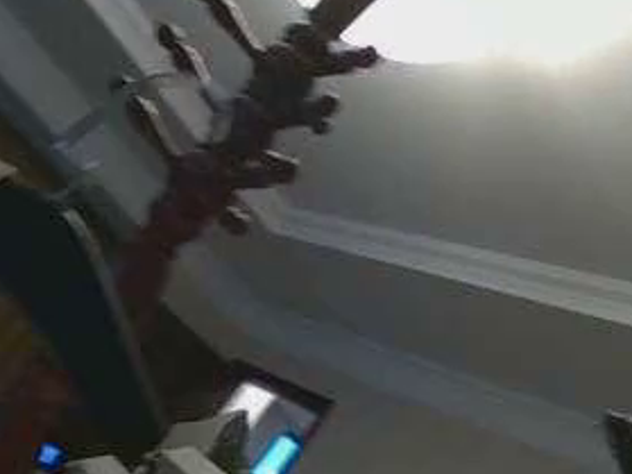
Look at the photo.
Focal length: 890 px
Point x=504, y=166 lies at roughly 3.075m from the camera.
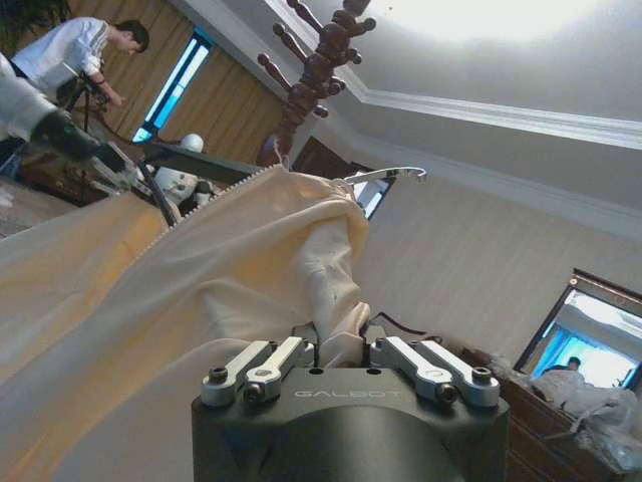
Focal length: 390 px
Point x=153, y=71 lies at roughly 4.677m from the camera.
